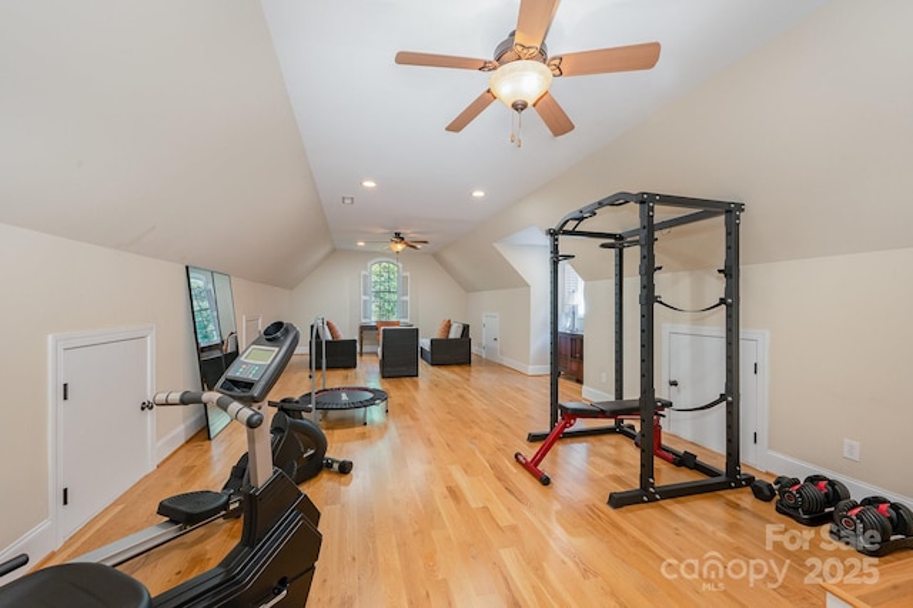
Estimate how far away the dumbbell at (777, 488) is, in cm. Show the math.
Edge pixels: (750, 488), (798, 482)
Physical size ≈ 31.3 cm
Size in pixels = sqrt((798 - 750)^2 + (488 - 482)^2) = 48 px
Focal length ≈ 400 px
Distance from the camera = focal length * physical size / size in pixels = 400 * 31.3 / 48 = 260.8 cm
